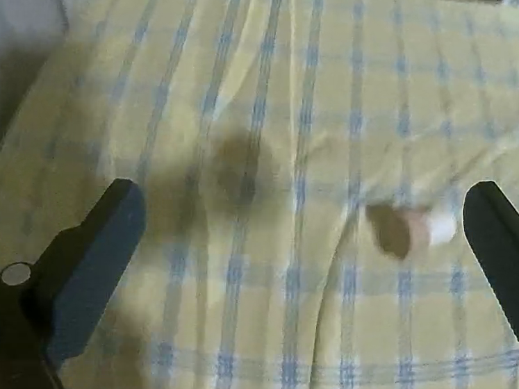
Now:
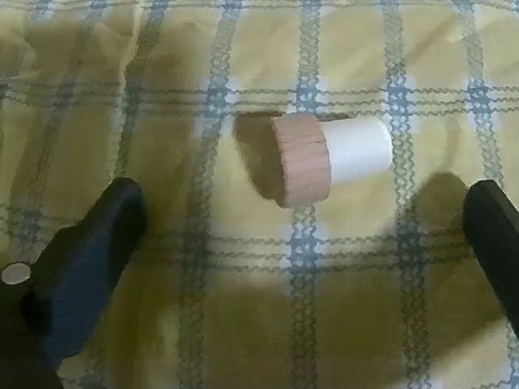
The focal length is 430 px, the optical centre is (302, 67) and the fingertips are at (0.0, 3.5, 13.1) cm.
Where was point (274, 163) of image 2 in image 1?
[395, 232]
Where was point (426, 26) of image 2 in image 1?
[472, 152]
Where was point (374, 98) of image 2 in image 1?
[442, 198]
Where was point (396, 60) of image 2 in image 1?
[453, 174]
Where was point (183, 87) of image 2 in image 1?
[332, 187]
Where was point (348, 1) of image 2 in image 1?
[426, 130]
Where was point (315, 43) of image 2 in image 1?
[410, 160]
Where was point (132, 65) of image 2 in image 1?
[296, 168]
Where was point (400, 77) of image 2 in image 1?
[455, 185]
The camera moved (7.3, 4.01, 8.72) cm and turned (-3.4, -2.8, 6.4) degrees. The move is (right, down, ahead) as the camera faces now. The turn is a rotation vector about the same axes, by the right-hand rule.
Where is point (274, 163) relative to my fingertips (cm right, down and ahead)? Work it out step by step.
In image 1: (395, 232)
Lens distortion: too large to triangulate
Estimated depth ≈ 12.3 cm
Right of the camera = (x − centre x) × depth / focal length = (274 − 302) × 12.3 / 430 = -0.8 cm
Down from the camera = (y − centre y) × depth / focal length = (163 − 67) × 12.3 / 430 = 2.7 cm
From the fingertips = (right, down, depth) − fingertips = (-0.8, 2.7, 12.3) − (0.0, 3.5, 13.1) = (-0.8, -0.8, -0.8) cm
Between the fingers? yes
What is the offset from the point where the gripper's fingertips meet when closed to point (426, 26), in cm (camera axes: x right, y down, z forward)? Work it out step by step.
In image 1: (472, 152)
Lens distortion: too large to triangulate
Estimated depth ≈ 15.4 cm
Right of the camera ≈ 4.6 cm
Down from the camera ≈ -1.5 cm
From the fingertips = (right, down, depth) − fingertips = (4.6, -1.5, 15.4) − (0.0, 3.5, 13.1) = (4.6, -5.0, 2.3) cm
Between the fingers? no
